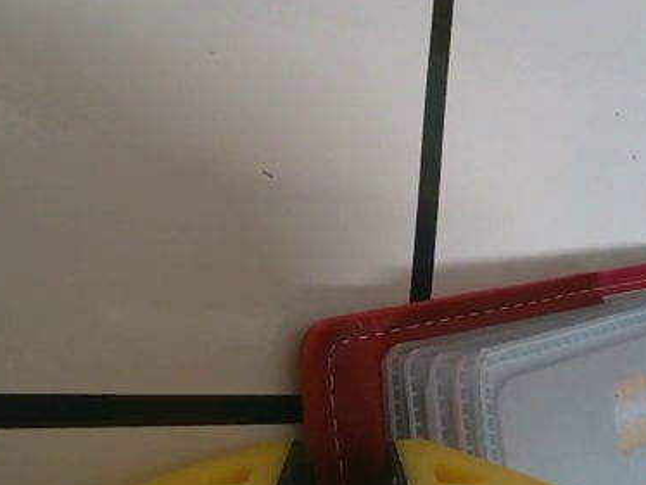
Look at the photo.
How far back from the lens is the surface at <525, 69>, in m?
That's 0.115 m.

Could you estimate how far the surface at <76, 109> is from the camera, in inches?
About 3.3 in from the camera.

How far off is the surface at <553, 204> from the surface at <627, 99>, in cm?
I get 2.8 cm.

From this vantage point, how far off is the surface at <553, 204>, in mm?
117 mm from the camera.

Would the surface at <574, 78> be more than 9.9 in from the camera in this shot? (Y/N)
N

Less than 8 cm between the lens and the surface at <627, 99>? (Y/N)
N

